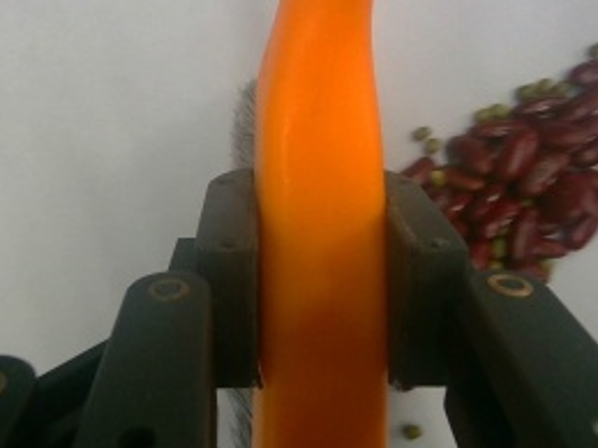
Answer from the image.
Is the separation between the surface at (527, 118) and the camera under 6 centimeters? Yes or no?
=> No
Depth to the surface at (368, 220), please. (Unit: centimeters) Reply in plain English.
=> The surface at (368, 220) appears at a camera distance of 8.4 centimeters.
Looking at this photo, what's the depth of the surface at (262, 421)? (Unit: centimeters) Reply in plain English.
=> Seen from the camera, the surface at (262, 421) lies at a depth of 8.7 centimeters.
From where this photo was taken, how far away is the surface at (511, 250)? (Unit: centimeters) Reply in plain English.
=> In this image, the depth of the surface at (511, 250) is roughly 14.1 centimeters.
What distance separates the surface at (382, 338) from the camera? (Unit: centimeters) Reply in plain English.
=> Relative to the camera, the surface at (382, 338) sits at a depth of 8.5 centimeters.
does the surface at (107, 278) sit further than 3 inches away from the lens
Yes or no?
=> Yes
